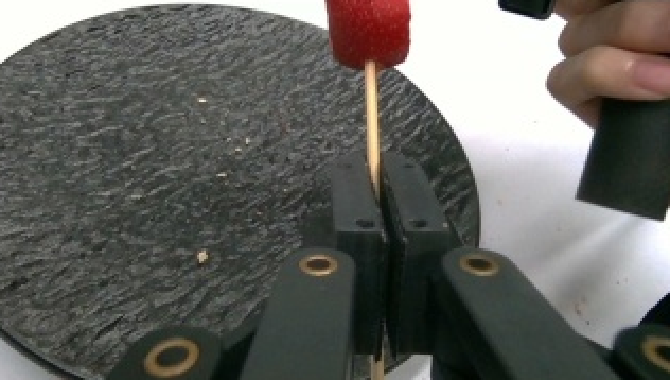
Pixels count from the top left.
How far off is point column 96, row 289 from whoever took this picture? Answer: 14.3 centimeters.
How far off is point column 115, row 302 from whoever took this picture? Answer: 14.2 centimeters.
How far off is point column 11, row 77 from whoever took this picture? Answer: 18.0 centimeters.
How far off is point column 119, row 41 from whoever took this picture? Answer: 21.6 centimeters.
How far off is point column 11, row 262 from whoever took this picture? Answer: 13.8 centimeters.
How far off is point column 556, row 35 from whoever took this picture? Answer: 39.7 centimeters.
